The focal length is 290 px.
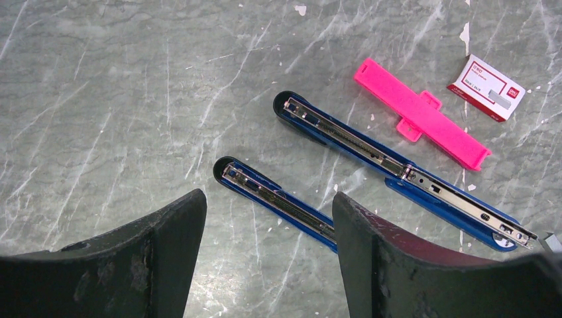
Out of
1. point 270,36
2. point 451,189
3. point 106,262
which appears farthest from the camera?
point 270,36

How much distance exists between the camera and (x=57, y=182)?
29.0 cm

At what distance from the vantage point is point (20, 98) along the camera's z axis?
29.0cm

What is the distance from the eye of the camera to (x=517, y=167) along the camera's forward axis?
30.1 cm

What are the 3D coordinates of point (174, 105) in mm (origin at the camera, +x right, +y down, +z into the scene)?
(-109, -57, 294)

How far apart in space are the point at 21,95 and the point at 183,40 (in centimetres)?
17.5

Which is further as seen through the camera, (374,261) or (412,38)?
(412,38)

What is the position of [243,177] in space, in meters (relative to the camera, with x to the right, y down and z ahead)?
(-0.035, 0.016, 0.275)

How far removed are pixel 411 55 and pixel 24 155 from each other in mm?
415

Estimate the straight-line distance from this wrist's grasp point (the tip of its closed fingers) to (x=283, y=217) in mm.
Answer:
139

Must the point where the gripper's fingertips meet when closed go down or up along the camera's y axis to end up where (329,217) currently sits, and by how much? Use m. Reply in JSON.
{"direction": "down", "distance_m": 0.041}

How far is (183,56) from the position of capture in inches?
11.62

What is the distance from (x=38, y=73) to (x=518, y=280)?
39.4 centimetres

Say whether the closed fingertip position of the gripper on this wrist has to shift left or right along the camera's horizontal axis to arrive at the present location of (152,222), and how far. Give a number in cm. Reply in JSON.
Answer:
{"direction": "left", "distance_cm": 3.7}

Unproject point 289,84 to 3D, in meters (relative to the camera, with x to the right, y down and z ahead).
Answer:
(0.010, -0.079, 0.297)

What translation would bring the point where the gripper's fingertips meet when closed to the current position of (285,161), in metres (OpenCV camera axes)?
(0.012, -0.016, 0.146)

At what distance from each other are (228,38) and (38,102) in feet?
0.678

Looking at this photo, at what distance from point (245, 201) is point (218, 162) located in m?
0.048

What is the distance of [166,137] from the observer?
29.3 cm

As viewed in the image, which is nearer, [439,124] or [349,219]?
[349,219]

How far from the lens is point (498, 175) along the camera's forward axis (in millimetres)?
300

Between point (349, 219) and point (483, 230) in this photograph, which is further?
point (483, 230)

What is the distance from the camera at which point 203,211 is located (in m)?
0.145

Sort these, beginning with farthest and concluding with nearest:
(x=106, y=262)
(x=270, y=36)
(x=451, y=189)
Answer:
(x=270, y=36) > (x=451, y=189) > (x=106, y=262)

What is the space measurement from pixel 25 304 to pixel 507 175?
380 mm

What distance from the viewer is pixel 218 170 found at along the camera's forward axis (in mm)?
266

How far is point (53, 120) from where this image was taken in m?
0.291
